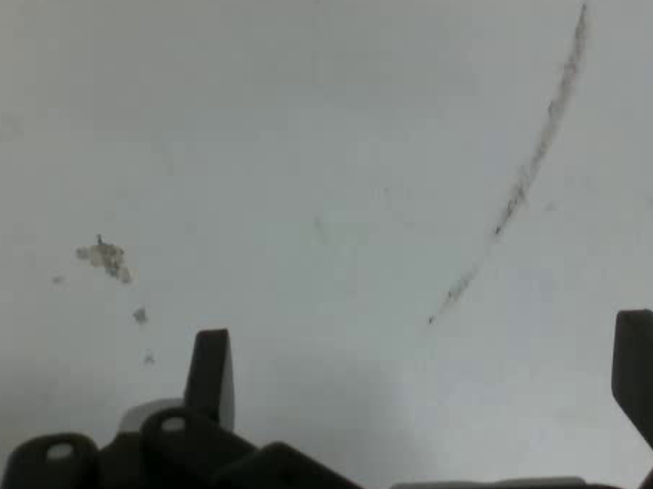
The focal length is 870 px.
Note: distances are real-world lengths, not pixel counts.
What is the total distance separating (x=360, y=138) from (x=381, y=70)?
0.030 m

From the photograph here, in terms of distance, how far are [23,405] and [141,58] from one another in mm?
134

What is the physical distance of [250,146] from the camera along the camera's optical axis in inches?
12.57

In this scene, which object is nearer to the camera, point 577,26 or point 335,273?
point 335,273

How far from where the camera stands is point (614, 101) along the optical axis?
1.128ft

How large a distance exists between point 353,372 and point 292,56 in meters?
0.122

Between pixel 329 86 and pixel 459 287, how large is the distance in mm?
90

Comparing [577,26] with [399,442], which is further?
[577,26]

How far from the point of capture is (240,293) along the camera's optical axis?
1.000 feet

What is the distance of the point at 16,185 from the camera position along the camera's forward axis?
306 millimetres

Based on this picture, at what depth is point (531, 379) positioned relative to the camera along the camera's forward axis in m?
0.310

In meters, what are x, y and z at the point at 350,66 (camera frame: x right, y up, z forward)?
(0.009, 0.068, 0.333)

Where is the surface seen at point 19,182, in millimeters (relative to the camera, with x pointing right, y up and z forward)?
(-110, 22, 307)

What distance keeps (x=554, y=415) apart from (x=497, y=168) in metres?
0.092

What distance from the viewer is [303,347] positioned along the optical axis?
0.303 metres

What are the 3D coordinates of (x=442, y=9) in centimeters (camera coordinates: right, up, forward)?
(4.5, 9.3, 34.5)

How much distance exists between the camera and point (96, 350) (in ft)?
0.964

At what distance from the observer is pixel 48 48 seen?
0.322 metres

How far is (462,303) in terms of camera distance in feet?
1.030

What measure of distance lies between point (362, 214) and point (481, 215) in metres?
0.044
